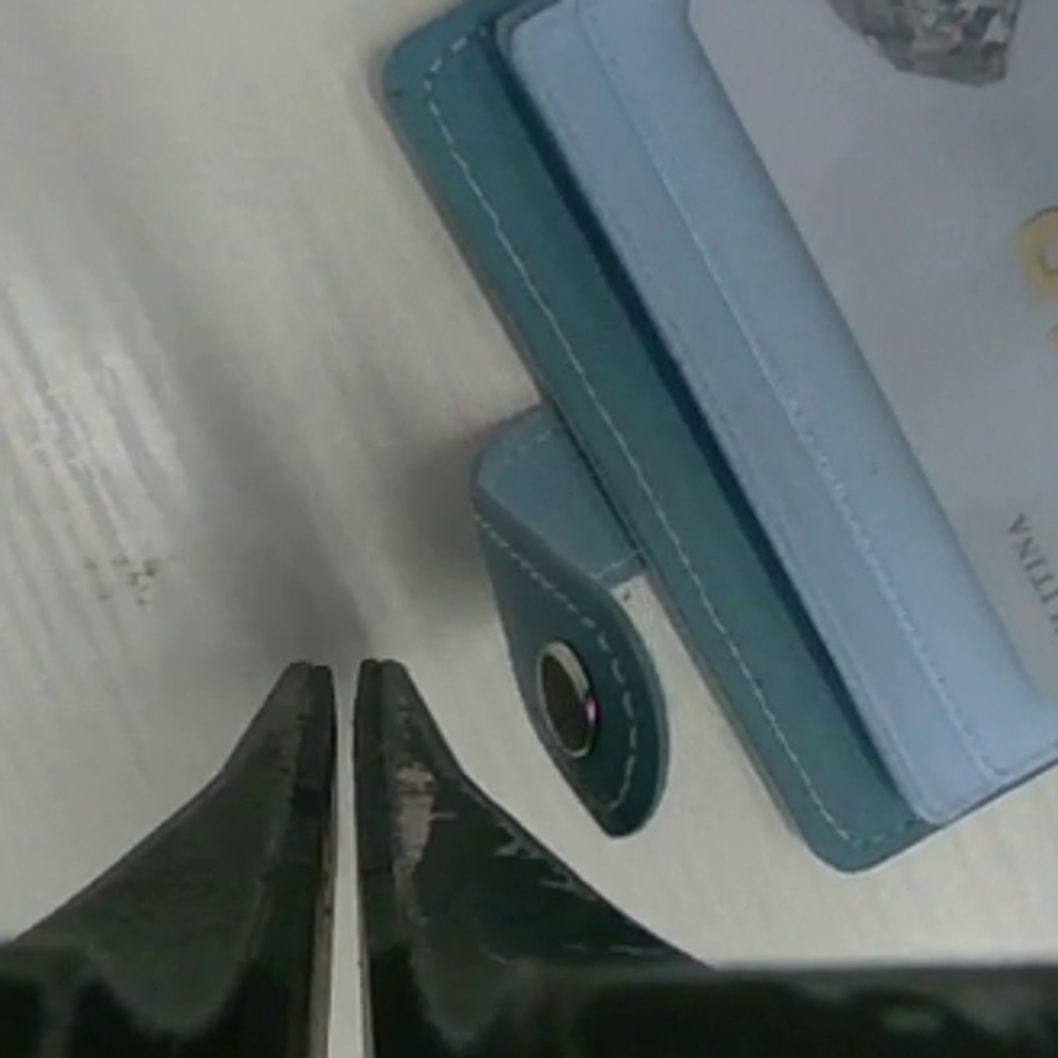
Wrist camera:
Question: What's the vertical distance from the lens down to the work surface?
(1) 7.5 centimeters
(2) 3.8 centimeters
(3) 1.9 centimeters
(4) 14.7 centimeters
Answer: (4)

